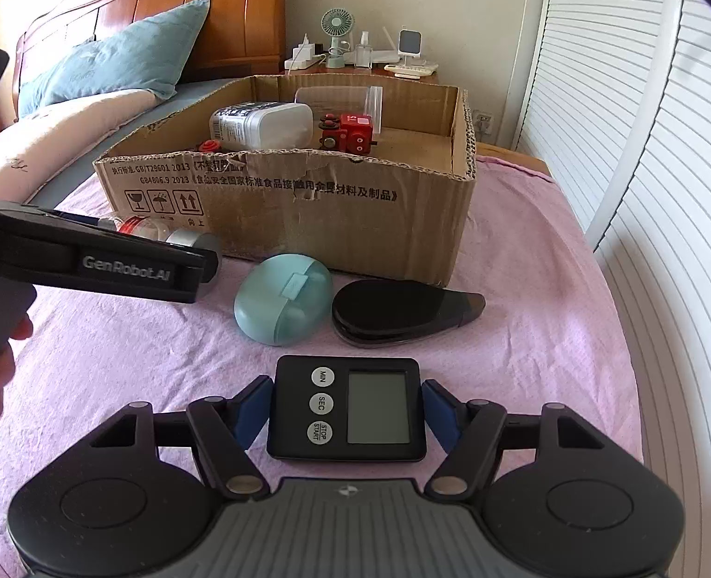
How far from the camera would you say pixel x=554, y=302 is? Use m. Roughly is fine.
0.20 metres

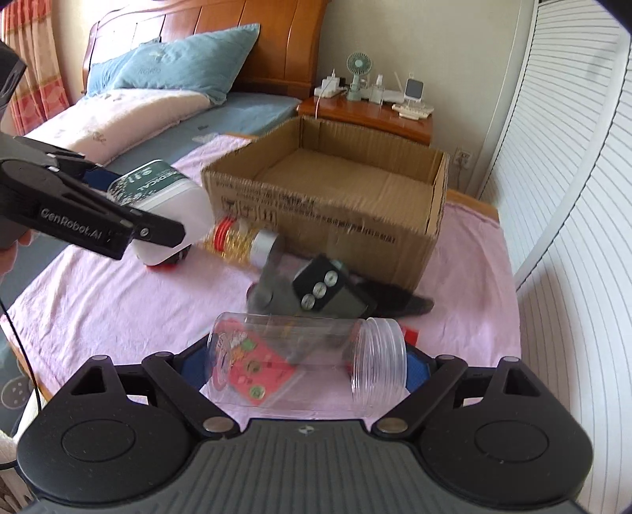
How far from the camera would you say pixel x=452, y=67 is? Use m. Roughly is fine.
0.90 metres

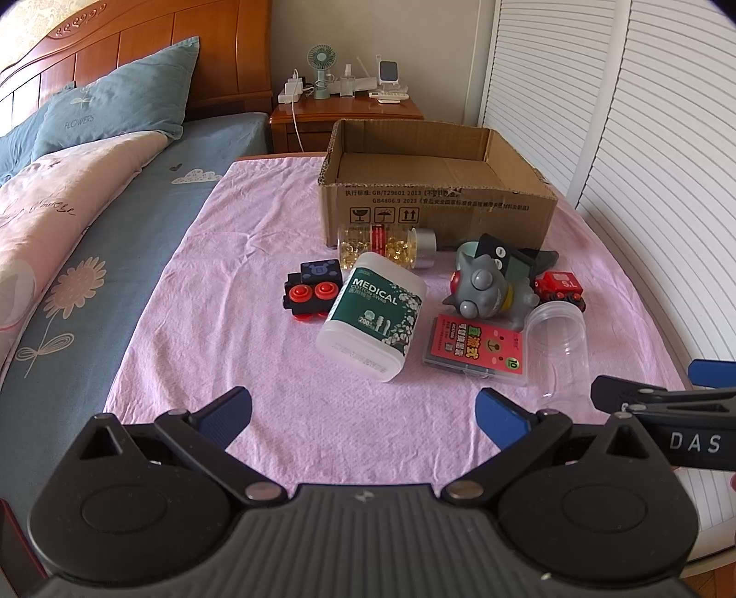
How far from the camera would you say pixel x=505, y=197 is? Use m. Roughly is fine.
0.31 metres

